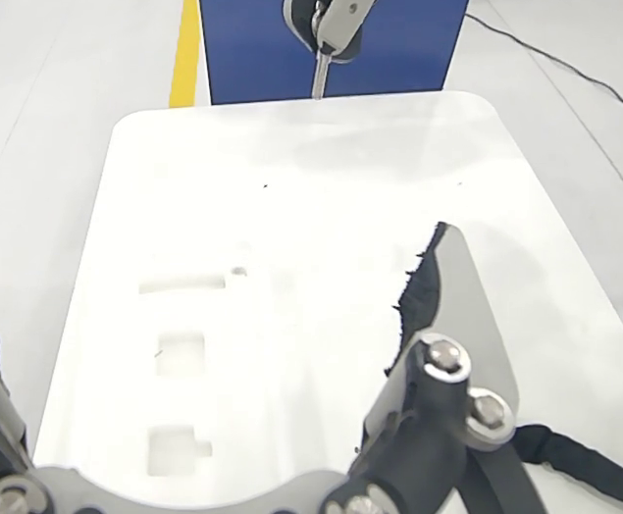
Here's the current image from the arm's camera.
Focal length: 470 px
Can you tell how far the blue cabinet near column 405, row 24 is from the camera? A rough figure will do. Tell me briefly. Looks like 0.74 m.
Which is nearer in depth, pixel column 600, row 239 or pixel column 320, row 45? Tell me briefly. Pixel column 320, row 45 is closest.
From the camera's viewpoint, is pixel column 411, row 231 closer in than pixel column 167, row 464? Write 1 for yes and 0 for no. 0
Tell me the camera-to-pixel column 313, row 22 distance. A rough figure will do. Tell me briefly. About 0.30 m from the camera.
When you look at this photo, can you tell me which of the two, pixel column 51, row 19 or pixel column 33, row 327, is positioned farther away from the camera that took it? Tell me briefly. Farther: pixel column 51, row 19
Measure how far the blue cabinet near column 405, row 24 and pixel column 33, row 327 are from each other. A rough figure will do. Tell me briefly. 1.09 m
